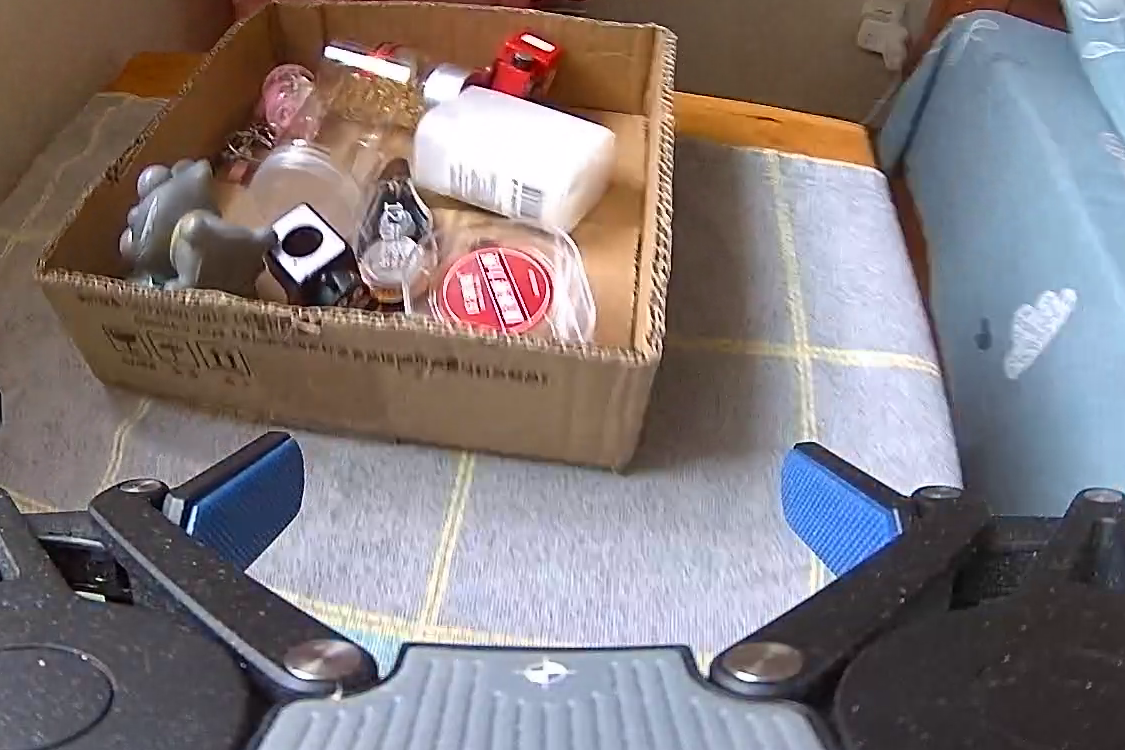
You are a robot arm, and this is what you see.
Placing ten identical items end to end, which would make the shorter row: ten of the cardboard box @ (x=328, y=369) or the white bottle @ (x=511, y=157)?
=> The white bottle
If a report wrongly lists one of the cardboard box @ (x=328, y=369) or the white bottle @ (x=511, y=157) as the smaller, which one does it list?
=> The cardboard box
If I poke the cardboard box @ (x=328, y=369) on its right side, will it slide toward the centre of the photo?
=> No
